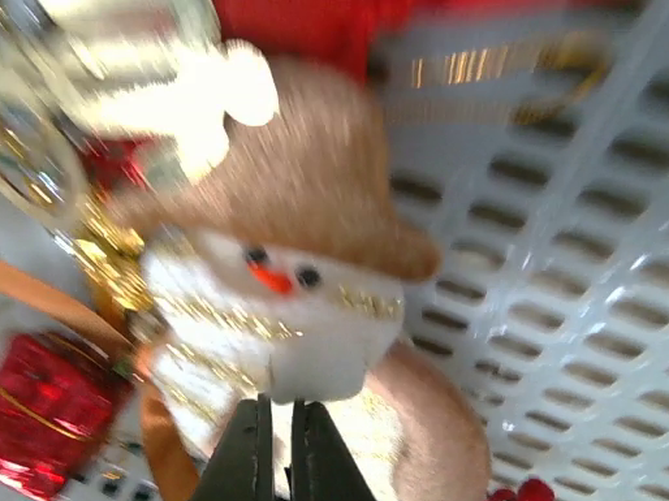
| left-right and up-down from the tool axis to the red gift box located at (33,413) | Left 7.0 cm, down 2.2 cm. |
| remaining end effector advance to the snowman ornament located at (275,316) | 1.3 cm. |
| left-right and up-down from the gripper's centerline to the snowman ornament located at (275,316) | Left 0.6 cm, up 1.7 cm. |
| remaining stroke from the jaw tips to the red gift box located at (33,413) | 2.8 cm. |
